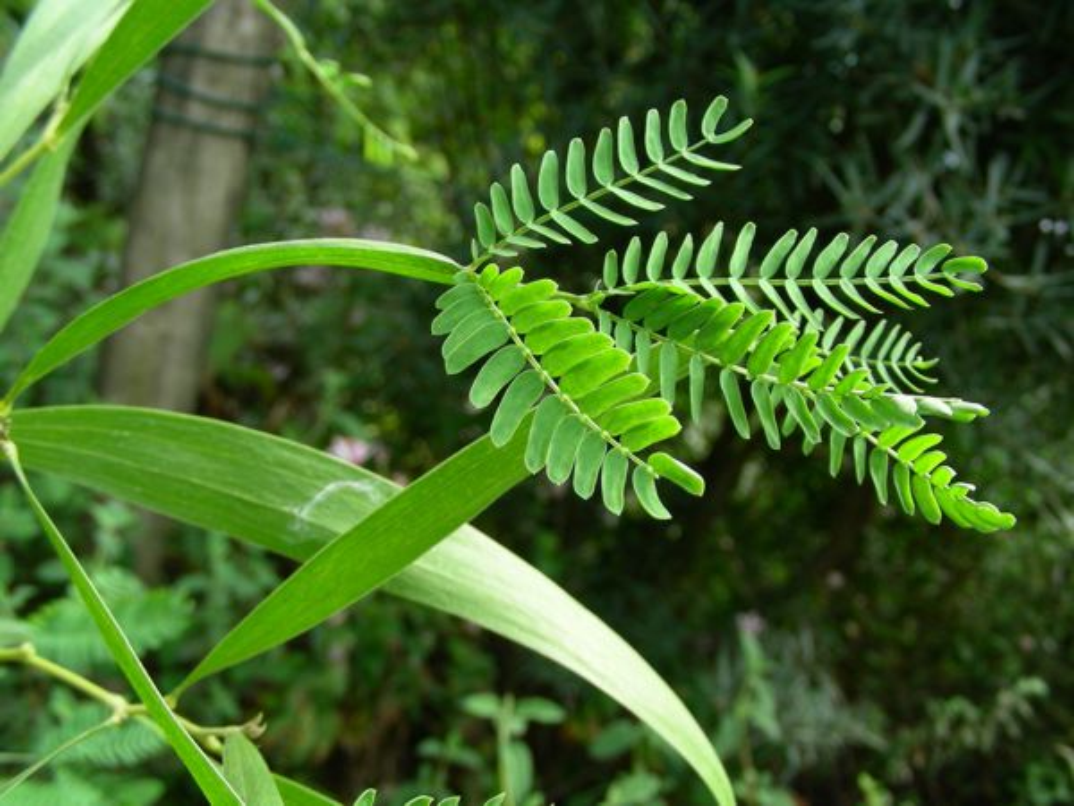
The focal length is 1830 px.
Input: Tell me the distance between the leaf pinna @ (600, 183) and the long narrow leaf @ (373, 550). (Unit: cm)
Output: 4.6
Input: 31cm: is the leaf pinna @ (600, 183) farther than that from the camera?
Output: No
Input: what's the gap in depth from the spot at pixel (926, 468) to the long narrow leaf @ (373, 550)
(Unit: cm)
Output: 3.2
